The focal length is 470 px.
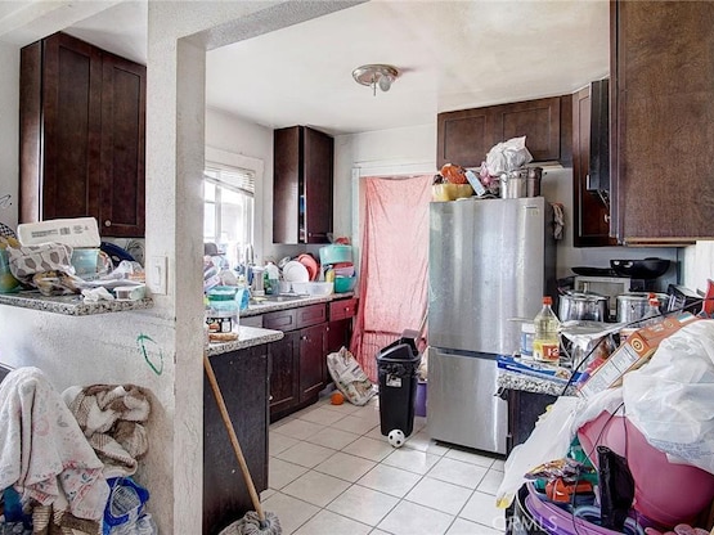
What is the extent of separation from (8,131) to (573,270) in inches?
139

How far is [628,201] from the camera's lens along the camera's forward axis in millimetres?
1151

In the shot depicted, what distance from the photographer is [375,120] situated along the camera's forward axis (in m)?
4.07

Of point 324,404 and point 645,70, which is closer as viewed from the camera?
point 645,70

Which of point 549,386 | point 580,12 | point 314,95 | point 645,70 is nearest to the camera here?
point 645,70

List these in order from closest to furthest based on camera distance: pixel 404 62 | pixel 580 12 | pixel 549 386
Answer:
pixel 549 386
pixel 580 12
pixel 404 62

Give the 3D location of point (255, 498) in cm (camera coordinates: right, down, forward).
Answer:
(-44, 100, 200)

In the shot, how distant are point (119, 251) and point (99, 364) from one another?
3.61ft

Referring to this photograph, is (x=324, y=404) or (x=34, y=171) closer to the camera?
(x=34, y=171)

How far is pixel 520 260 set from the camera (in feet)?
9.94

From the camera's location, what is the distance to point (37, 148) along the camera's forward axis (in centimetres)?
234

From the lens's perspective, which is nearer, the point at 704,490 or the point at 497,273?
the point at 704,490

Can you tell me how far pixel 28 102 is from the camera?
2.37 metres

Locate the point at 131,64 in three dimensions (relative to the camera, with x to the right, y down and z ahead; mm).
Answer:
(-1337, -1203, 2724)

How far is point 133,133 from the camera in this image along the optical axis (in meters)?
2.73

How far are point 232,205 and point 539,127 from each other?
2545 mm

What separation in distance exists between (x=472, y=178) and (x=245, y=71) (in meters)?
1.68

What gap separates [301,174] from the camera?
4.29 metres

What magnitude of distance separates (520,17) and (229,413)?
2263mm

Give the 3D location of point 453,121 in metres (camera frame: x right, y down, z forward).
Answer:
(0.75, -1.14, 3.67)

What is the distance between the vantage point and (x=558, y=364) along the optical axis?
6.48 feet

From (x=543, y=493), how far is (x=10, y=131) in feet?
9.47

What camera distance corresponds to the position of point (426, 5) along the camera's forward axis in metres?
2.13
